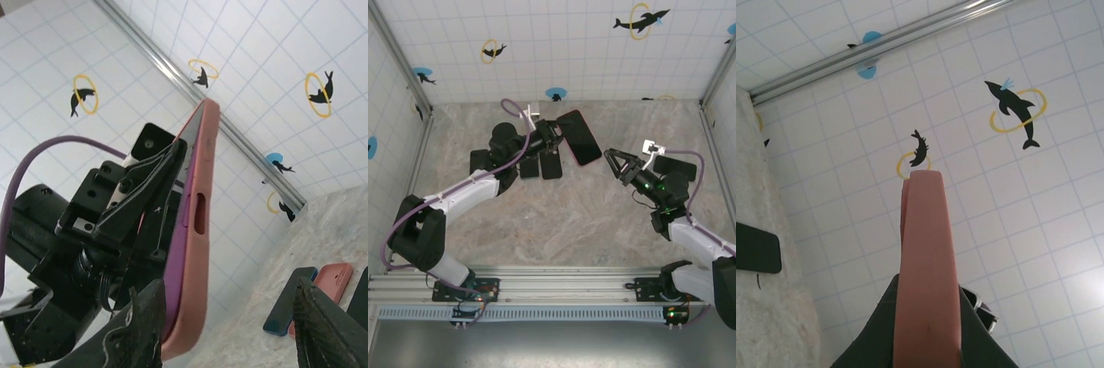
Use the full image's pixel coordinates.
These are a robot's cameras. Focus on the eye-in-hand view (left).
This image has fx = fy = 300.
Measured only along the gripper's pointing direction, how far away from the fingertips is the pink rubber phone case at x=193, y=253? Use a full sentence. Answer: The along-axis distance from the fingertips to the pink rubber phone case at x=193, y=253 works out to 0.9 inches.
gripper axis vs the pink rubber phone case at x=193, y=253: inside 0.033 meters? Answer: yes
